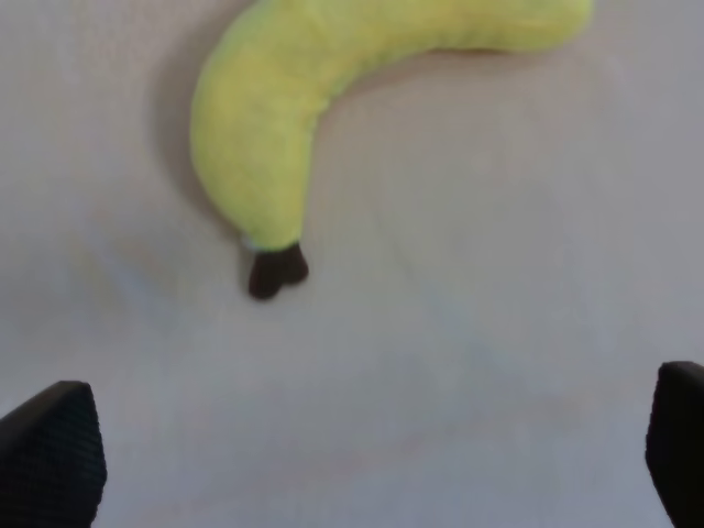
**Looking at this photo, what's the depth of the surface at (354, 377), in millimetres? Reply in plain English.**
It's 292 millimetres away.

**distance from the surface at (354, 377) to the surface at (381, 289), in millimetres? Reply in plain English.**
40 millimetres or so.

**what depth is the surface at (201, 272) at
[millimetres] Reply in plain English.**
I'd estimate 290 millimetres.

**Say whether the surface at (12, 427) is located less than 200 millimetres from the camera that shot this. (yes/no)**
Yes.

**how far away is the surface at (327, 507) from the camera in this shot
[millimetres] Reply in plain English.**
I'd estimate 293 millimetres.

